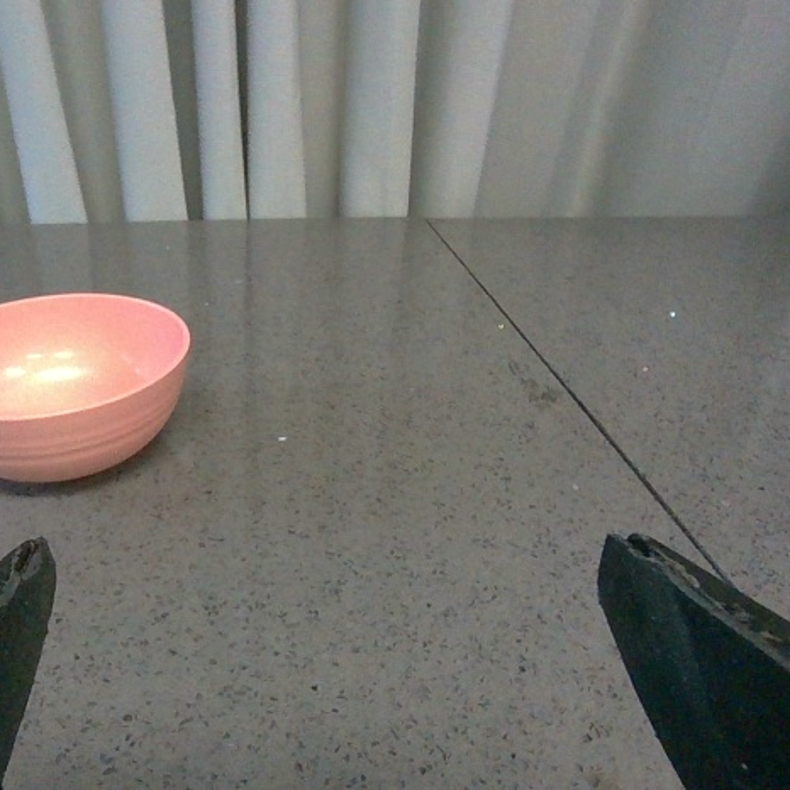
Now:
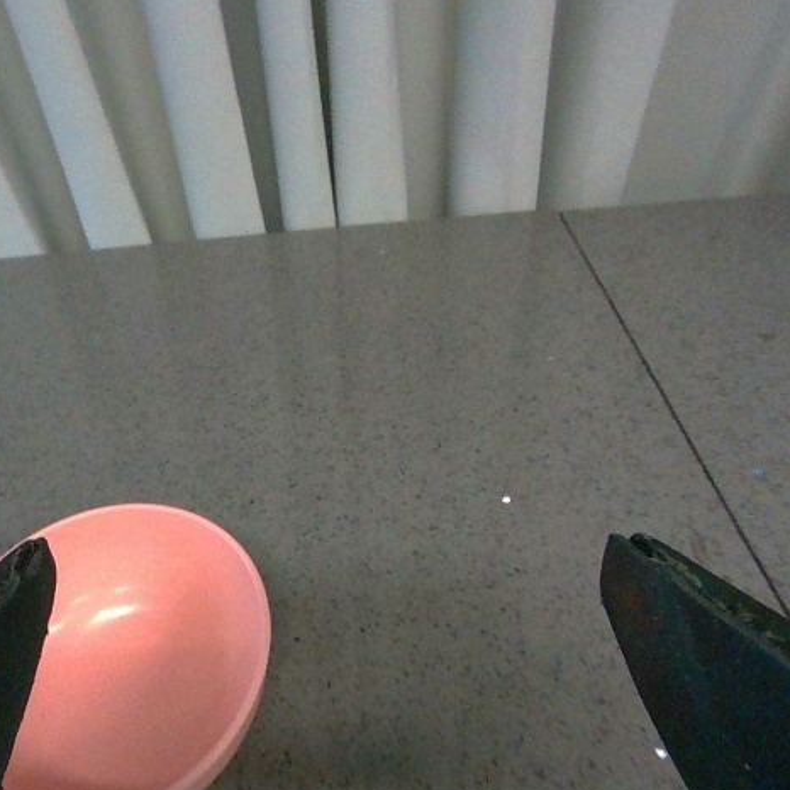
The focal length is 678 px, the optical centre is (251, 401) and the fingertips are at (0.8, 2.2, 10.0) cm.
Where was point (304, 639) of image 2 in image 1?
[212, 411]
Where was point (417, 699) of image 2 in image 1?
[302, 436]
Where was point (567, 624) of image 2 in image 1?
[417, 401]
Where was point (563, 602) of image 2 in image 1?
[415, 392]
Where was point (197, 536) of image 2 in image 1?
[131, 311]
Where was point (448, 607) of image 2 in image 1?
[327, 395]
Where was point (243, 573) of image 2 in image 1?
[170, 323]
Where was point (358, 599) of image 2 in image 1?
[257, 392]
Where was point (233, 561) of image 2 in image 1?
[162, 317]
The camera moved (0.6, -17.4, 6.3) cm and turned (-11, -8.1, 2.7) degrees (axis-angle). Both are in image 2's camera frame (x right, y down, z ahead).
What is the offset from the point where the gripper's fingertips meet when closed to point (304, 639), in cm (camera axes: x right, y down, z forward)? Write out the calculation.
Same point in image 1: (212, 411)
Lens distortion: small
Corrected for the turn = (212, 411) rotated by (11, 8.1, -2.7) degrees = (306, 279)
Parallax in y = 279 - 639 = -360 px
Pixels from centre = 279 - 401 = -122 px
Depth = (focal length * move down - pixels from centre * move ahead) / parallax = (678 * (-17.4) - (-122) * 6.3) / (-360) = (-11797.2 - (-768.6)) / (-360) = -11028.6 / (-360) = 30.6 cm
Right of the camera = (x - centre x) * depth / focal length = (304 - 251) * 30.6 / 678 = 2.4 cm
Down from the camera = (y - centre y) * depth / focal length = (639 - 401) * 30.6 / 678 = 10.7 cm
From the fingertips = (right, down, depth) - fingertips = (2.4, 10.7, 30.6) - (0.8, 2.2, 10.0) = (1.6, 8.5, 20.6) cm
Is that point where the fingertips would close? no
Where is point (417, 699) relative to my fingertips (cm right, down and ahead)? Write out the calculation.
Same point in image 1: (302, 436)
Lens distortion: small
Corrected for the turn = (302, 436) rotated by (11, 8.1, -2.7) degrees = (400, 299)
Parallax in y = 299 - 699 = -400 px
Pixels from centre = 299 - 401 = -102 px
Depth = (focal length * move down - pixels from centre * move ahead) / parallax = (678 * (-17.4) - (-102) * 6.3) / (-400) = (-11797.2 - (-642.6)) / (-400) = -11154.6 / (-400) = 27.9 cm
Right of the camera = (x - centre x) * depth / focal length = (417 - 251) * 27.9 / 678 = 6.8 cm
Down from the camera = (y - centre y) * depth / focal length = (699 - 401) * 27.9 / 678 = 12.3 cm
From the fingertips = (right, down, depth) - fingertips = (6.8, 12.3, 27.9) - (0.8, 2.2, 10.0) = (6.0, 10.1, 17.9) cm
Is that point where the fingertips would close? no
